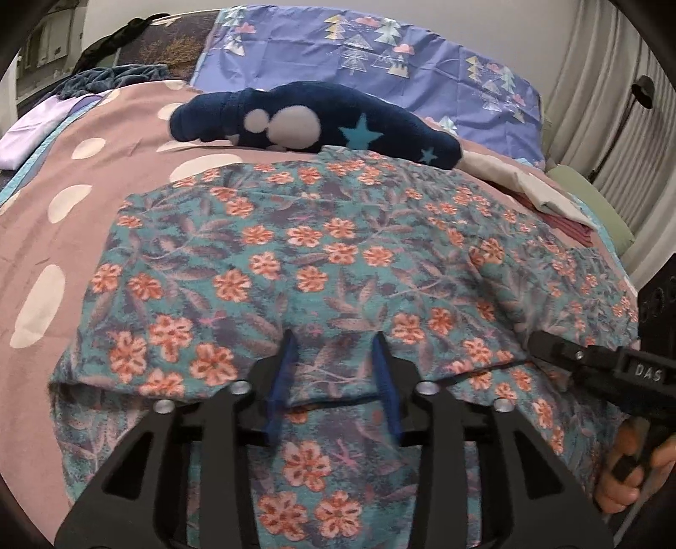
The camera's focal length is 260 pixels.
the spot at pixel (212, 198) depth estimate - 16 centimeters
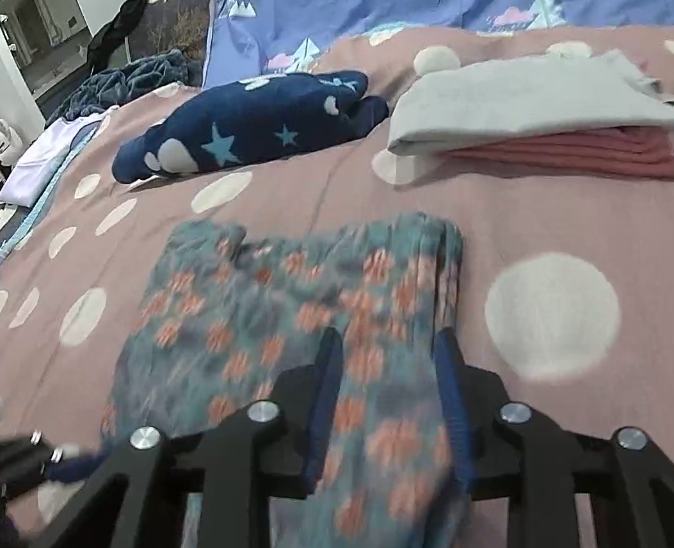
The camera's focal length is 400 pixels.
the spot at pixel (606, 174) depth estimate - 21 centimeters
